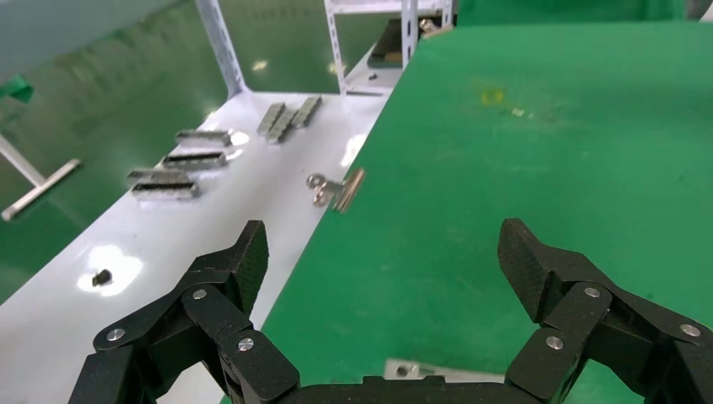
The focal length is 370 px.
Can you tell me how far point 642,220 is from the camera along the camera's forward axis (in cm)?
36.5

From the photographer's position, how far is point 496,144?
1.553 ft

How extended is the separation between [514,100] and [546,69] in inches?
4.37

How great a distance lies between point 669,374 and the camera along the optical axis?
89 mm

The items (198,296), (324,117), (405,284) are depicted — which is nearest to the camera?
(198,296)

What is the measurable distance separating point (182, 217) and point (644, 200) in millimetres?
642

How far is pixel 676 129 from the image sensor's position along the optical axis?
1.475 ft

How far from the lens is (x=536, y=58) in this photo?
2.025 ft

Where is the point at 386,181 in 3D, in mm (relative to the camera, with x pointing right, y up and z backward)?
(36, 31, -452)

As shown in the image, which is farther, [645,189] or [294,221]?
[294,221]

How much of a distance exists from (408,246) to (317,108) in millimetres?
518

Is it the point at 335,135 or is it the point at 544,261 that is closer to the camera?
the point at 544,261

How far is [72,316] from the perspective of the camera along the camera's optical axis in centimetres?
52.1

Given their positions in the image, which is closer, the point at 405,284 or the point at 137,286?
the point at 405,284

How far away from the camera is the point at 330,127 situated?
2.452 ft

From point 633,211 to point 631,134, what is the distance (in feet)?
0.45

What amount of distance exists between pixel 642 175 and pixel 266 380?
47.6 cm

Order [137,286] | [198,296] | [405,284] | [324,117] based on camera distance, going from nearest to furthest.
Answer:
[198,296]
[405,284]
[137,286]
[324,117]

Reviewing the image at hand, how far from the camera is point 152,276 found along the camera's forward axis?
0.54m

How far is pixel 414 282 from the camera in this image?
1.149ft

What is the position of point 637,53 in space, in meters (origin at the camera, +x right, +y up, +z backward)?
(0.453, 0.247, -0.585)

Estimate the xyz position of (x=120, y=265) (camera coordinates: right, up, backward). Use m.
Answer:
(-0.369, -0.092, -0.566)

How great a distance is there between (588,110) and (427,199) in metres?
0.28
